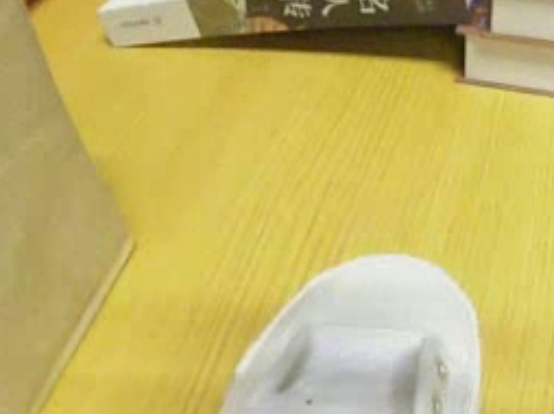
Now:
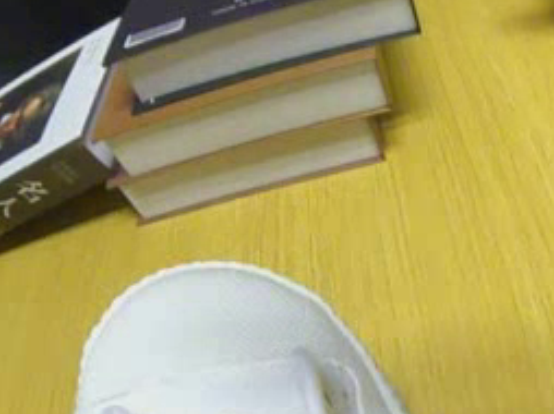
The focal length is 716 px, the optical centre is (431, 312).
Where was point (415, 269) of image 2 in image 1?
out of view
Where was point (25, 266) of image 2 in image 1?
[306, 72]
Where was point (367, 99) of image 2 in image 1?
out of view
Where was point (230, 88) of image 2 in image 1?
out of view
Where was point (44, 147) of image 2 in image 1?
out of view
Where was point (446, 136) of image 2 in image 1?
out of view
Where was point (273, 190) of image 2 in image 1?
out of view
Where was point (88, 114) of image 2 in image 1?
out of view
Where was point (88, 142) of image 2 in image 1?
out of view
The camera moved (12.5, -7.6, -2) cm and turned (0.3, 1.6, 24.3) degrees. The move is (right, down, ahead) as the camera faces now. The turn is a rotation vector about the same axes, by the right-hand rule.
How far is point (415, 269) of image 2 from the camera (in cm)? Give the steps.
In image 1: out of view, so can't triangulate
Depth ≈ 36.3 cm
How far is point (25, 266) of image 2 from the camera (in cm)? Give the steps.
In image 1: (306, 72)
Lens distortion: too large to triangulate
Depth ≈ 43.8 cm
